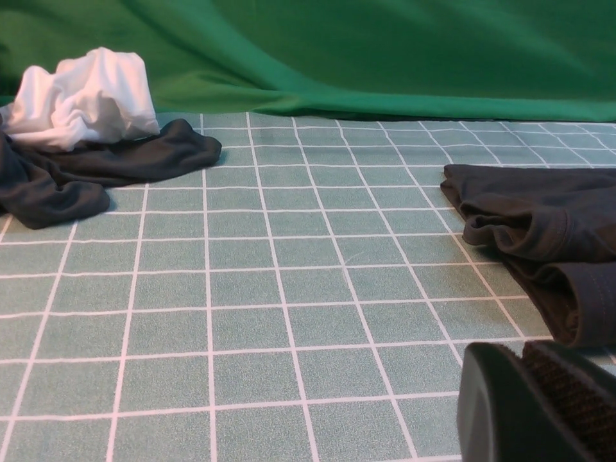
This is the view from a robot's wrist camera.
### How far is the surface at (181, 78) from where the picture was taken?
60.4 cm

### How far is the surface at (187, 111) from where the picture was taken?
61.5 cm

### How far is the surface at (13, 213) from where the picture was taken?
41.1 cm

### How far is the surface at (530, 278) from where the picture was taken?
39.3 cm

